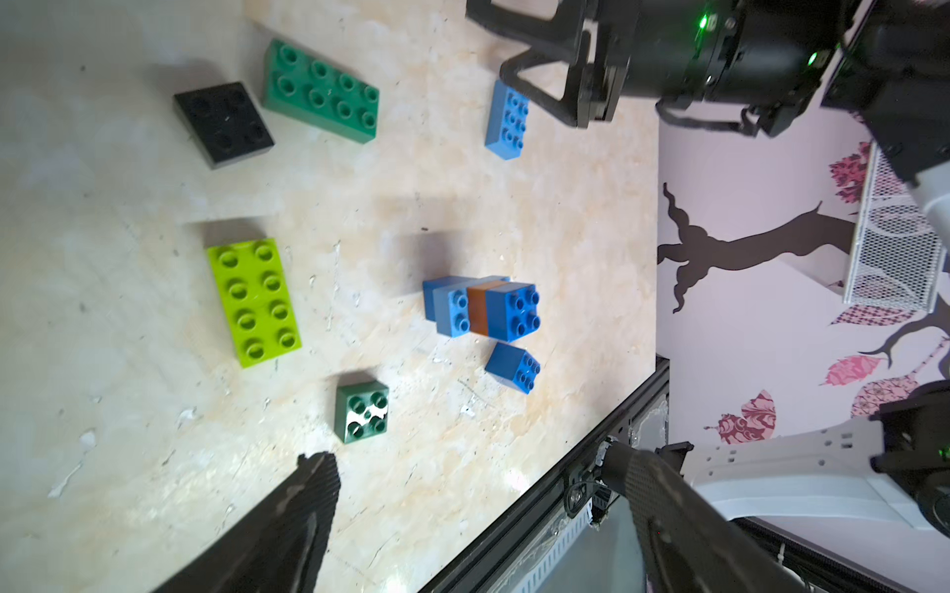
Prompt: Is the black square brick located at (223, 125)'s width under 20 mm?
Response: nope

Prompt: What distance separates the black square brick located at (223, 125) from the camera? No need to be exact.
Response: 168 mm

